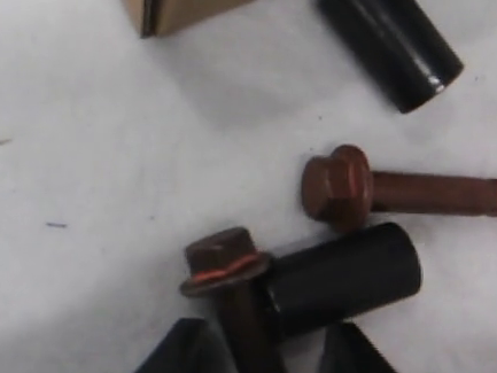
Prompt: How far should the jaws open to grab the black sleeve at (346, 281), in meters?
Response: 0.017 m

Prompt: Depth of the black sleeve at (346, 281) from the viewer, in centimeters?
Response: 11.9 cm

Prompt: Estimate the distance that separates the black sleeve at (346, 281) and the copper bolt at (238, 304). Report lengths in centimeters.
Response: 2.3 cm

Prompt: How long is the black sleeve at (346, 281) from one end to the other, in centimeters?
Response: 3.5 cm

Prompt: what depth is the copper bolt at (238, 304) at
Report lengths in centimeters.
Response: 11.4 cm

